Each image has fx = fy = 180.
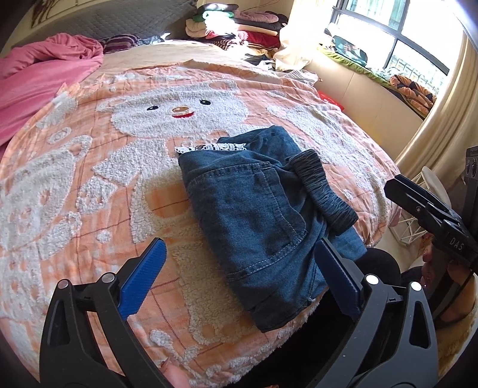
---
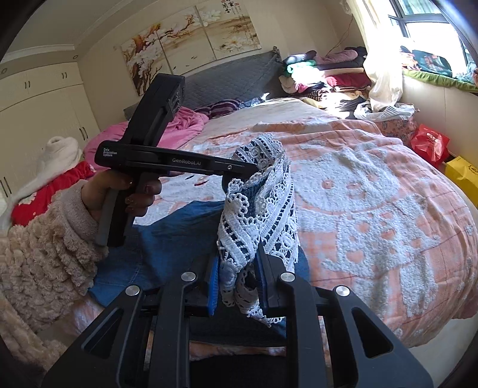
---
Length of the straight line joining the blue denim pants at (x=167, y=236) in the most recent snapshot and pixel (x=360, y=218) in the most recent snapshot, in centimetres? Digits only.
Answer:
28.9
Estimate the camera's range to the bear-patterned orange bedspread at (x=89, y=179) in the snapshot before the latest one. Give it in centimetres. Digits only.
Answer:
19.4
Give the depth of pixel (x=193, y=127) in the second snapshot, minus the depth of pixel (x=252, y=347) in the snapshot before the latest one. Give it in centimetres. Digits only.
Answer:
105.1
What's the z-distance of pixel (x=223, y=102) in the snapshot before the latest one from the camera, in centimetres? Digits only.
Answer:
38.7
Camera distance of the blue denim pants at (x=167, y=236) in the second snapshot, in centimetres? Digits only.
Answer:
27.7
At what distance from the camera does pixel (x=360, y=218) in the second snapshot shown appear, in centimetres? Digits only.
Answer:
20.7
